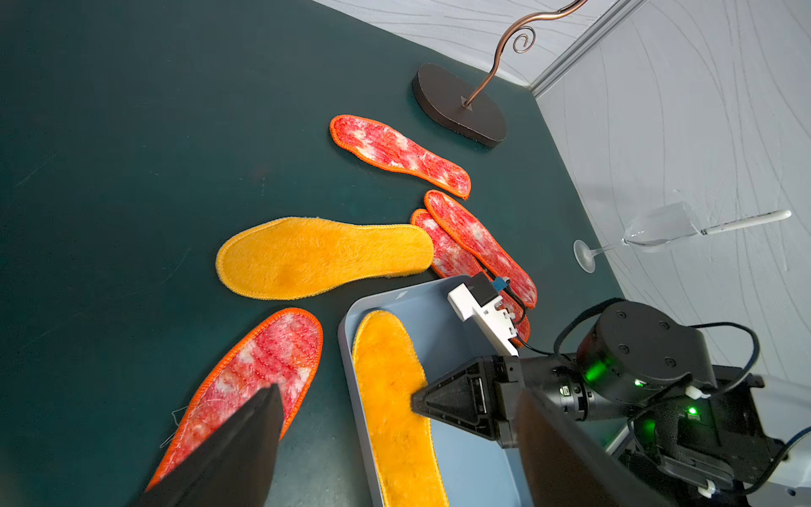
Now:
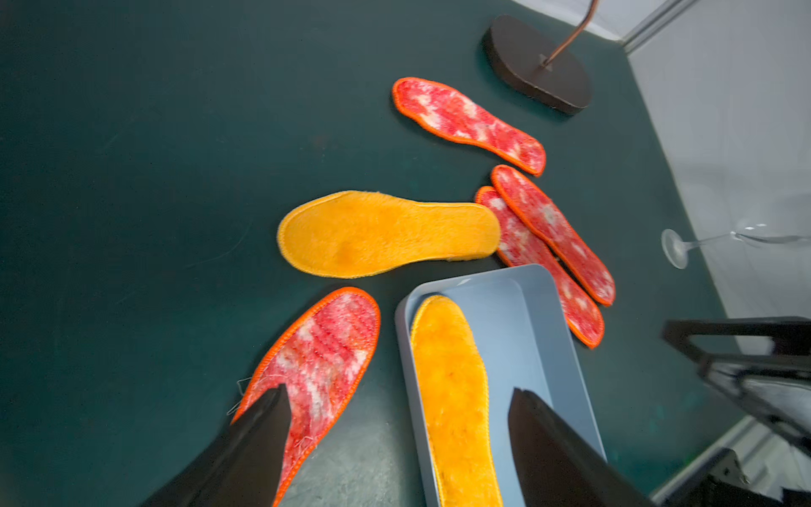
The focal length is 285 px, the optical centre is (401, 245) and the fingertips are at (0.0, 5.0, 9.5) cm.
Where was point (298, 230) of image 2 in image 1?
[237, 256]
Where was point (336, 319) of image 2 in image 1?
[278, 340]
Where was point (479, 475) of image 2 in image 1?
[423, 479]
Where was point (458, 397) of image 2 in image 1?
[400, 404]
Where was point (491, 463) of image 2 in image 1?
[435, 466]
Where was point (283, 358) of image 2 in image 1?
[222, 383]
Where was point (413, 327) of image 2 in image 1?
[355, 342]
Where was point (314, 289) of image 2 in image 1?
[254, 312]
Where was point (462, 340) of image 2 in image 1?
[402, 350]
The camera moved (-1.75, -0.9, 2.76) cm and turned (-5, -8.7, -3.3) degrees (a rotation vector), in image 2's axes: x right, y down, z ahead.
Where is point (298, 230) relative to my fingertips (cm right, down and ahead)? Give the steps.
In image 1: (237, 256)
Lens distortion: small
Without the rotation = (237, 256) rotated by (5, 8.7, 3.3) degrees = (290, 224)
Parallax in x = 290 - 298 = -8 px, too small to triangulate
Depth by eye: about 25.0 cm
Right of the camera = (x - centre x) * depth / focal length = (298 - 401) * 25.0 / 285 = -9.0 cm
Down from the camera = (y - centre y) * depth / focal length = (230 - 245) * 25.0 / 285 = -1.3 cm
From the fingertips = (right, down, depth) - fingertips = (-9.0, -1.3, 25.0) - (0.0, 5.0, 9.5) = (-9.0, -6.3, 15.5) cm
Would closing now pinch that exact spot? no
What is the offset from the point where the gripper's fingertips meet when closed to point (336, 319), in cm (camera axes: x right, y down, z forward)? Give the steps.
In image 1: (278, 340)
Lens distortion: small, but non-square pixels can throw off triangulation
Depth by eye: about 24.0 cm
Right of the camera: about -5.5 cm
Down from the camera: about 5.8 cm
From the fingertips = (right, down, depth) - fingertips = (-5.5, 5.8, 24.0) - (0.0, 5.0, 9.5) = (-5.5, 0.8, 14.5) cm
Would closing now pinch that exact spot? no
